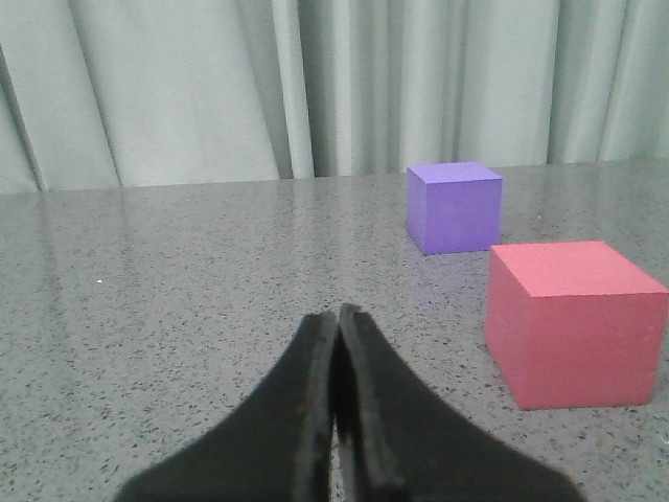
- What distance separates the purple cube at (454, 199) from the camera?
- 40 centimetres
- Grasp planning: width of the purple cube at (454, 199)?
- 8 centimetres
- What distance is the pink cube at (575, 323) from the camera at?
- 22 centimetres
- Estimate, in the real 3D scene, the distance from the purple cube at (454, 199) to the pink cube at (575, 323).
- 19 centimetres
